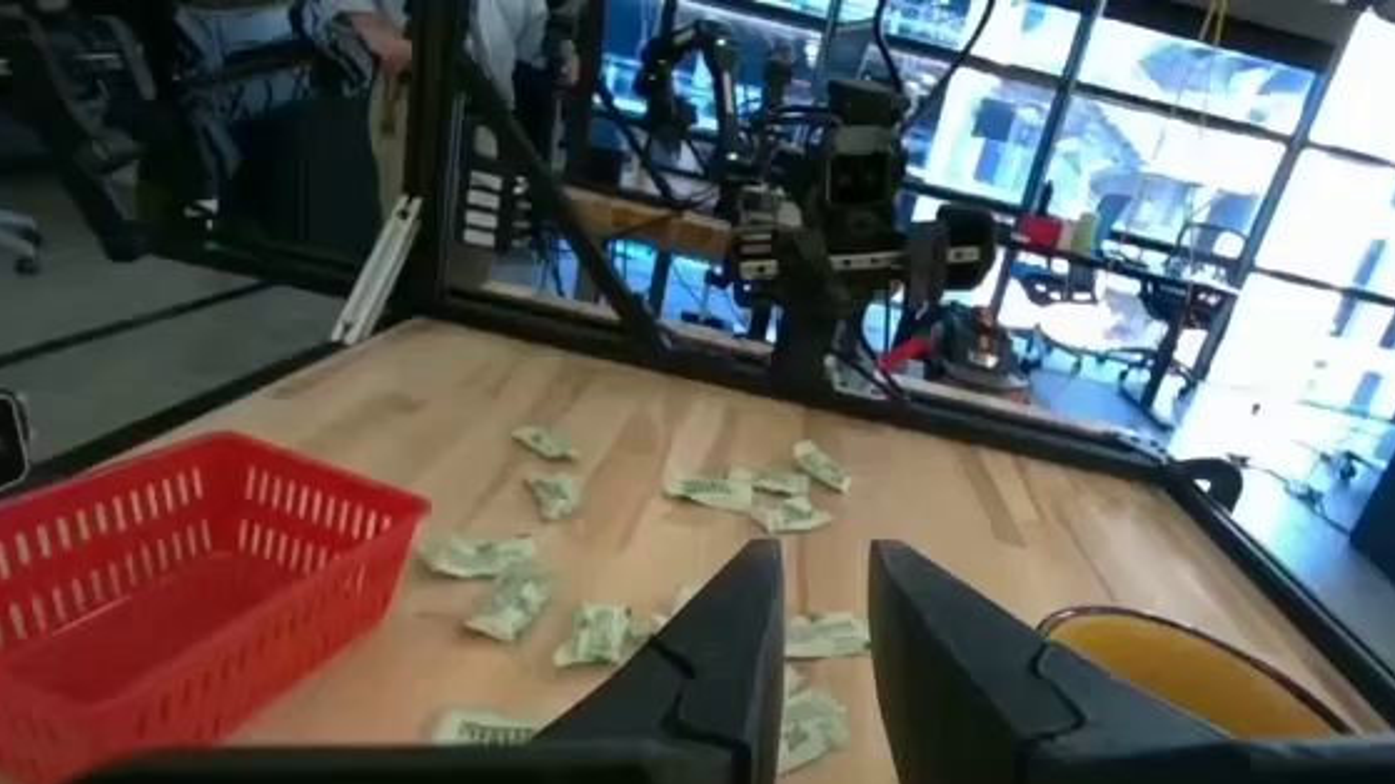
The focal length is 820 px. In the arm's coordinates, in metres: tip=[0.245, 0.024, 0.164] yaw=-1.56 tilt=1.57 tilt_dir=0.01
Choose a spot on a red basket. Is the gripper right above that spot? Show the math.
Red basket: pixel (180, 575)
Going straight down, the gripper lands: below the picture
Offset right in the picture ≈ -0.237 m
Offset up in the picture ≈ 0.209 m
Picture right, in the arm's axes = (cos(yaw), sin(yaw)) = (cos(-1.56), sin(-1.56)) = (0.011, -1.000)
Picture up, in the arm's axes = (-sin(yaw), cos(yaw)) = (1.000, 0.011)
Move = offset right × picture right + offset up × picture up = -0.237 × (0.011, -1.000) + 0.209 × (1.000, 0.011) = (0.206, 0.239) m
Target = tip + move = (0.245, 0.024) + (0.206, 0.239) = (0.451, 0.263) m
Length of the move = √(0.206² + 0.239²) = 0.316 m
Lined up (within 0.02 m)? 0.316 ≥ 0.02, so no
